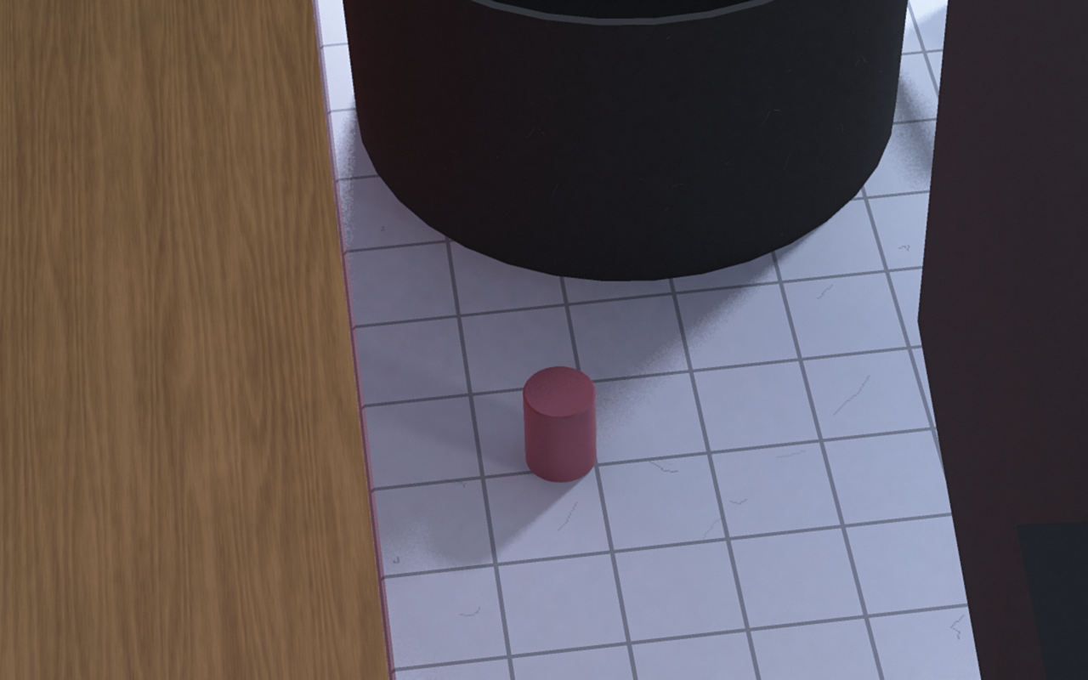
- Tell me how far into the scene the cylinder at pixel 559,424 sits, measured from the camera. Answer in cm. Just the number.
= 94.1
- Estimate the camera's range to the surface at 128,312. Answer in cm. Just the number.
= 202.7
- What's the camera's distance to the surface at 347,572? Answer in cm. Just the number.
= 186.6
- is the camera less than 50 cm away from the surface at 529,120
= Nope
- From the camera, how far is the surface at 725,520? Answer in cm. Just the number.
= 94.9
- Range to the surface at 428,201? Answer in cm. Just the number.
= 103.5
